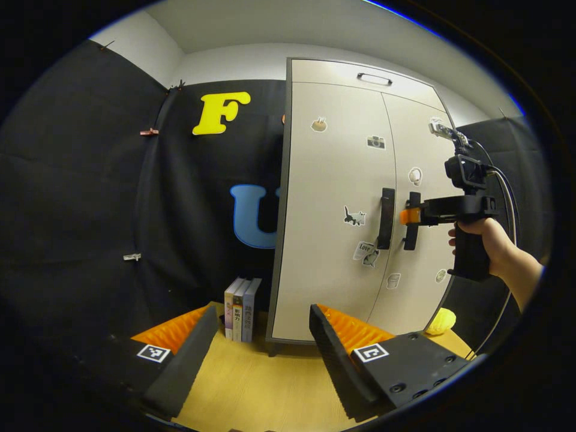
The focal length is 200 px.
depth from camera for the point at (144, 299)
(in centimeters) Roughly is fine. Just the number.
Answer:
73
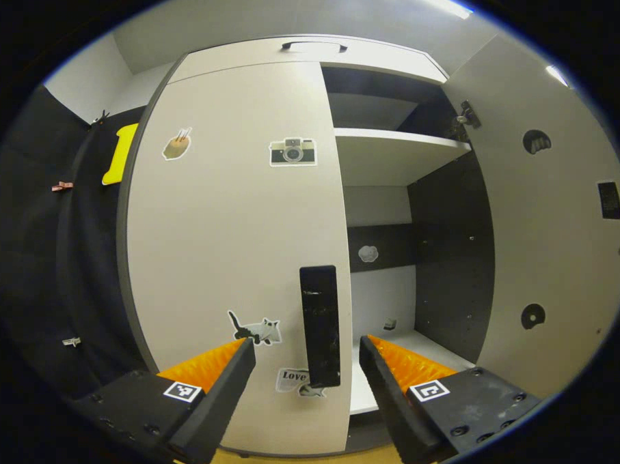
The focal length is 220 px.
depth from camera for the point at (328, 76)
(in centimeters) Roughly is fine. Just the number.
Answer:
29
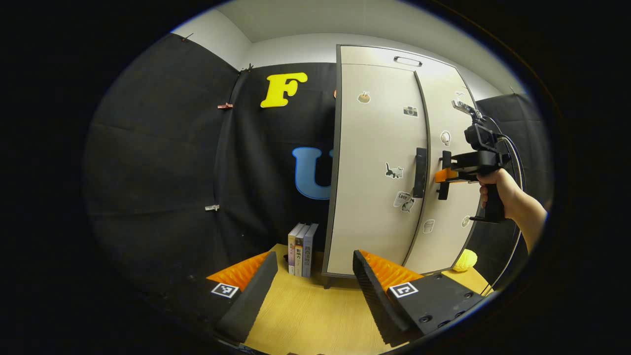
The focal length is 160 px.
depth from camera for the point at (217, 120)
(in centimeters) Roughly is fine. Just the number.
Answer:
77
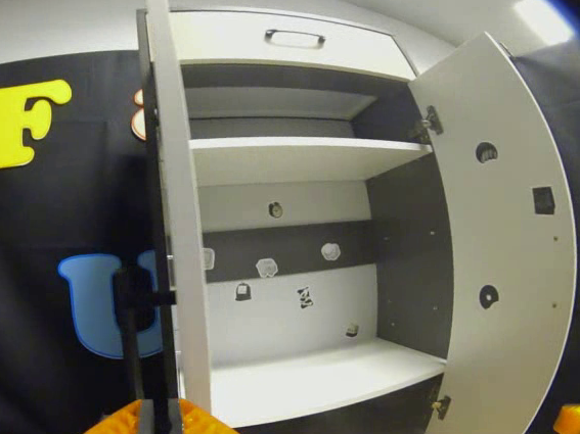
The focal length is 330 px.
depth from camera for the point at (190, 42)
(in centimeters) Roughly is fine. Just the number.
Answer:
45
